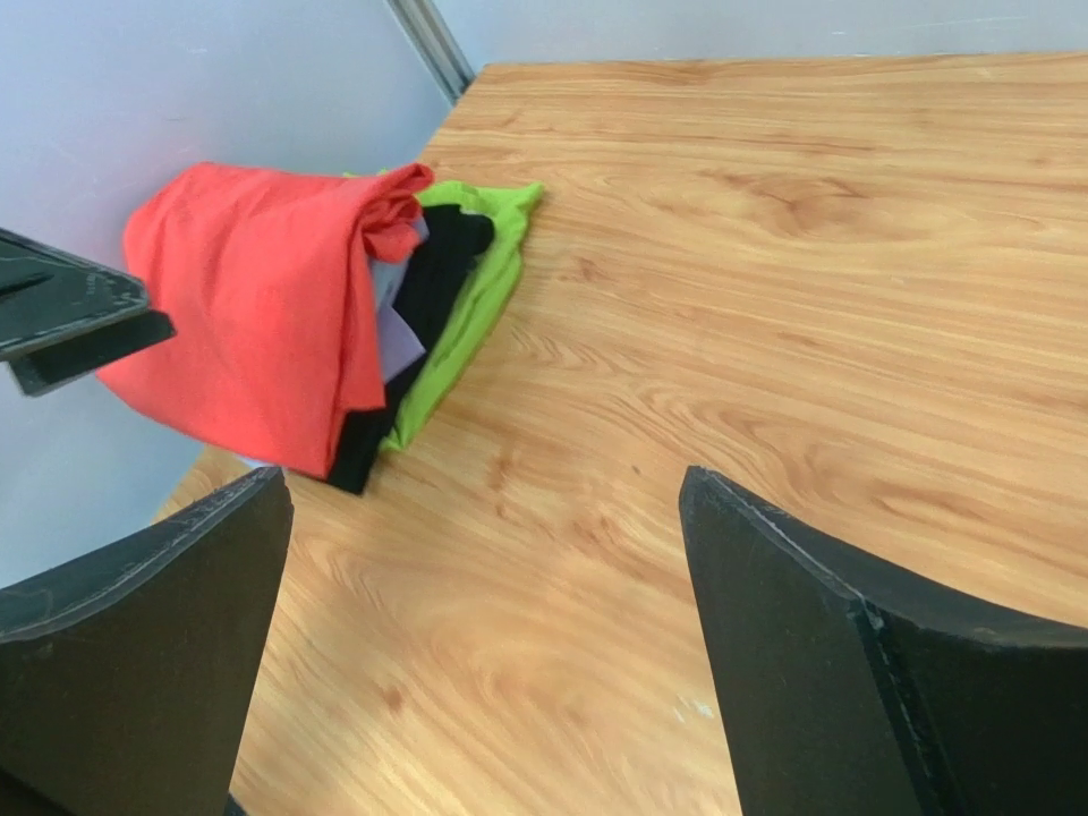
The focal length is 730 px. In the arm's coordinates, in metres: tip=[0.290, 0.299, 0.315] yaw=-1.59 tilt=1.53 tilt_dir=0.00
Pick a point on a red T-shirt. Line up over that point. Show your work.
Red T-shirt: at (263, 323)
Spot straight below the gripper: (760, 762)
Gap right in the picture ~ -0.244 m
Gap up in the picture ~ 0.272 m
Picture right, in the arm's axes = (cos(yaw), sin(yaw)) = (cos(-1.59), sin(-1.59)) = (-0.019, -1.000)
Picture up, in the arm's axes = (-sin(yaw), cos(yaw)) = (1.000, -0.019)
Move = gap right * picture right + gap up * picture up = -0.244 * (-0.019, -1.000) + 0.272 * (1.000, -0.019) = (0.277, 0.239) m
Target = tip + move = (0.290, 0.299) + (0.277, 0.239) = (0.567, 0.538) m
Distance to move = sqrt(0.277**2 + 0.239**2) = 0.366 m
Lined up to begin with (within 0.02 m)? 0.366 >= 0.02, so no
